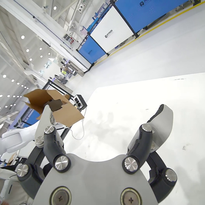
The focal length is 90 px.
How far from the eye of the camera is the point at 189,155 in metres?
0.197

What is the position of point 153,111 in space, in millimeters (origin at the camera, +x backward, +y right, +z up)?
(-327, 175, -32)

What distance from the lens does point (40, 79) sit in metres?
4.944

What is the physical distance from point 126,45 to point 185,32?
1.923 m

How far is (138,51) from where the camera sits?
84.61 inches

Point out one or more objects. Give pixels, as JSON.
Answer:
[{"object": "carton", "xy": [70, 114]}, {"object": "cable", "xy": [83, 126]}]

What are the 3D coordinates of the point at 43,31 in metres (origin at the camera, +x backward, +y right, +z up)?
(-2.918, -2.026, 2.433)

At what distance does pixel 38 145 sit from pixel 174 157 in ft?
0.925

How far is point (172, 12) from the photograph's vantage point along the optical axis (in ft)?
5.947

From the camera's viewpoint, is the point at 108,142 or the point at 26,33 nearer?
the point at 108,142

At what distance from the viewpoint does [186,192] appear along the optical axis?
166mm

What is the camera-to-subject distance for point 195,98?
0.247 meters

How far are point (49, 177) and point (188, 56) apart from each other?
162.0 centimetres

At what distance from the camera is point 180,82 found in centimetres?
30.6

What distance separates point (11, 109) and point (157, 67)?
6.651 meters

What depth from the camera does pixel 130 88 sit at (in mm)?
499

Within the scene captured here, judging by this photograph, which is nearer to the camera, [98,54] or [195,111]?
[195,111]

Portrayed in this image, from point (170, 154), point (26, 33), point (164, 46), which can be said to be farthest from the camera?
point (26, 33)
